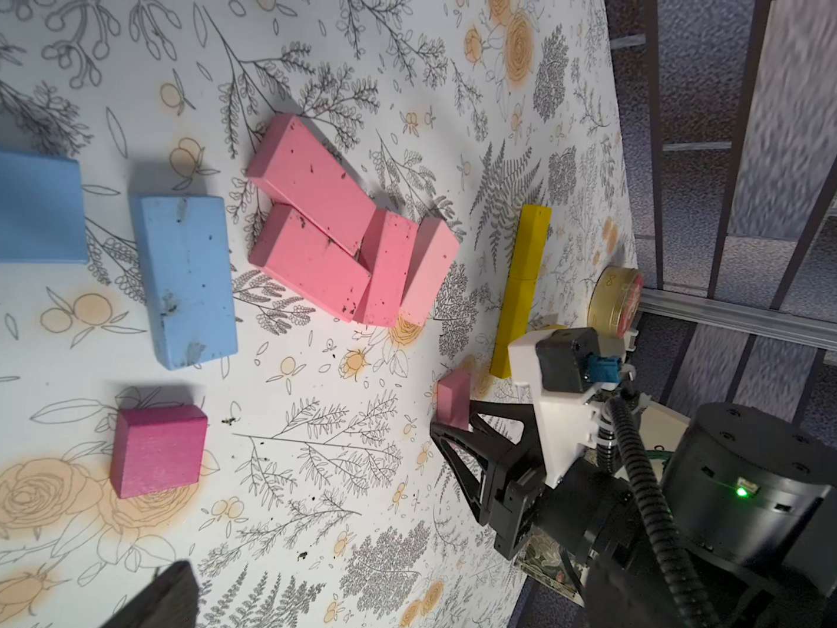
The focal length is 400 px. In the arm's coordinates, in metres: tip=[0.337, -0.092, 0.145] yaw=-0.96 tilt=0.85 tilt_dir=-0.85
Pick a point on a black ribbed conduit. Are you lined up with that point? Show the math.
Black ribbed conduit: pixel (634, 455)
Spot straight below the gripper: (180, 410)
Offset right in the image ≈ 0.109 m
Offset up in the image ≈ -0.010 m
Image right, in the arm's axes = (cos(yaw), sin(yaw)) = (cos(-0.96), sin(-0.96)) = (0.574, -0.819)
Image up, in the arm's axes = (-sin(yaw), cos(yaw)) = (0.819, 0.574)
Move = offset right × image right + offset up × image up = 0.109 × (0.574, -0.819) + (-0.010) × (0.819, 0.574) = (0.054, -0.095) m
Target = tip + move = (0.337, -0.092) + (0.054, -0.095) = (0.391, -0.187) m
Length of the move = √(0.054² + (-0.095)²) = 0.109 m
Lined up (within 0.02 m)? 0.109 ≥ 0.02, so no
